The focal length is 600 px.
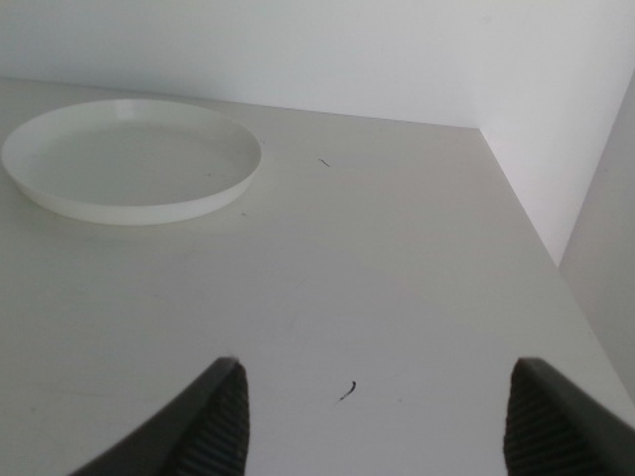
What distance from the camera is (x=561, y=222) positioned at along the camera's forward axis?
2.304 ft

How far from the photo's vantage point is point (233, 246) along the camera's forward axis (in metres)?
0.409

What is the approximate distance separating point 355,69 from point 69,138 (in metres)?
0.274

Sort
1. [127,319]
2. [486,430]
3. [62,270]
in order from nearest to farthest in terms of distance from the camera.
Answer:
[486,430] → [127,319] → [62,270]

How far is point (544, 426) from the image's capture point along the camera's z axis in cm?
9.8

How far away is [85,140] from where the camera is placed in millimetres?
515

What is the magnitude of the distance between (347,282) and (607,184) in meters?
0.399

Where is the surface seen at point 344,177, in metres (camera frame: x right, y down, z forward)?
(0.023, -0.051, 0.510)

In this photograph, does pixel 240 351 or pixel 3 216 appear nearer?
pixel 240 351

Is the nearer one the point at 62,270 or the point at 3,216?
the point at 62,270

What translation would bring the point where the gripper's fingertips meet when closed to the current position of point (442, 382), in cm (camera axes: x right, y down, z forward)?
(5.4, 4.6, 19.9)

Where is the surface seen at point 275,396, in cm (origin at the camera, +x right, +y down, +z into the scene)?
(-2.1, 7.9, 30.1)

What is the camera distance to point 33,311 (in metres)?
0.339

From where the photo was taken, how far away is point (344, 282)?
1.263ft

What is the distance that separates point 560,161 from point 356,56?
25.8cm

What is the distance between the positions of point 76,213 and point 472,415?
0.288 m

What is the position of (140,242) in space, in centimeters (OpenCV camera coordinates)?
(-11.6, 0.3, 40.4)

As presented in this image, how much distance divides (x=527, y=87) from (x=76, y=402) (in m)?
0.513

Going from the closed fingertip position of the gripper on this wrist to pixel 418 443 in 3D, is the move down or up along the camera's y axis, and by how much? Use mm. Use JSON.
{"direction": "down", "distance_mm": 66}

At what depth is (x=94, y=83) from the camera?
622 mm

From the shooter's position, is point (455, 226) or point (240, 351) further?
point (455, 226)

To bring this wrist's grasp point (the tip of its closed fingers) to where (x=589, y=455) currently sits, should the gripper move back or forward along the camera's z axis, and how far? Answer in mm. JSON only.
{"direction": "back", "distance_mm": 36}

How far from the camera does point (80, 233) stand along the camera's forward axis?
16.02 inches

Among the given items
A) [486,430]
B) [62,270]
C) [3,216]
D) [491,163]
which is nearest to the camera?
[486,430]

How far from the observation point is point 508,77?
60.2 cm

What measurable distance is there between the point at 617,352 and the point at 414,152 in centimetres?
29.3

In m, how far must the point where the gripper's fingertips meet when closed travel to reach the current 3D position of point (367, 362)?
0.211
